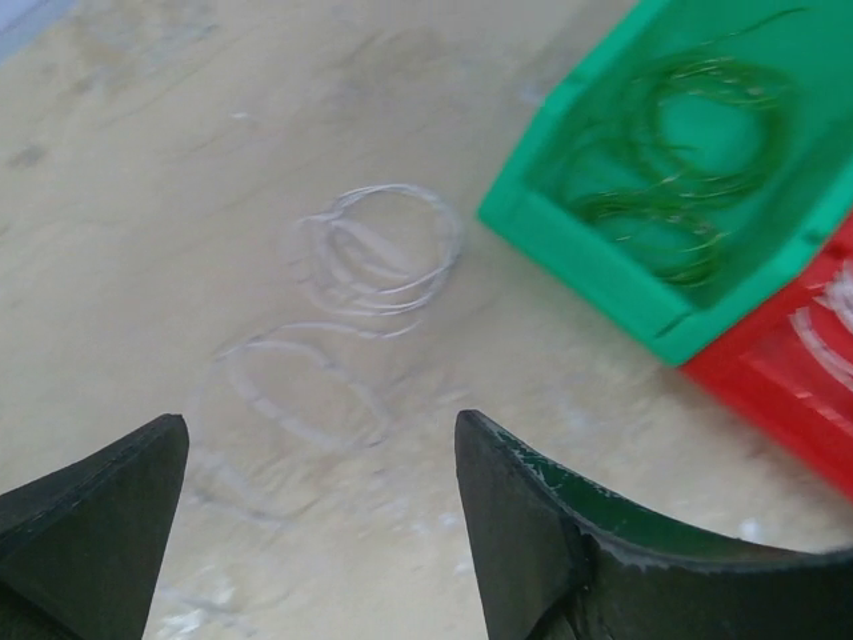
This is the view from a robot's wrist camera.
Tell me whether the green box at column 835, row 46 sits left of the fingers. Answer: No.
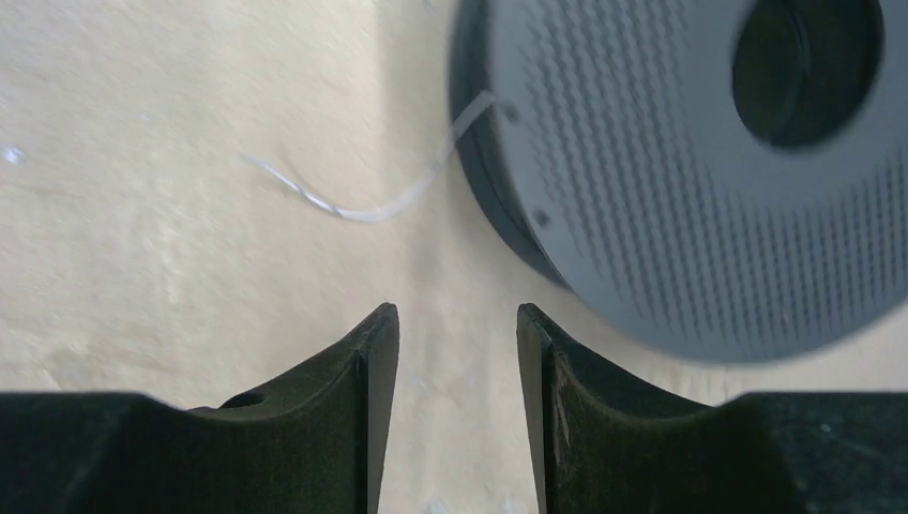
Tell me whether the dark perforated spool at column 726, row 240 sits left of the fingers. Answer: No.
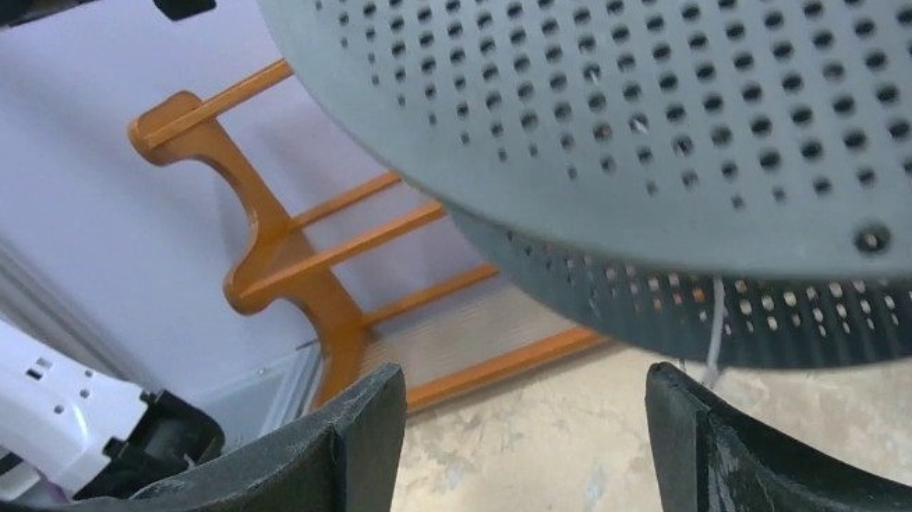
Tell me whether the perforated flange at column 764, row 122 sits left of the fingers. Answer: No.
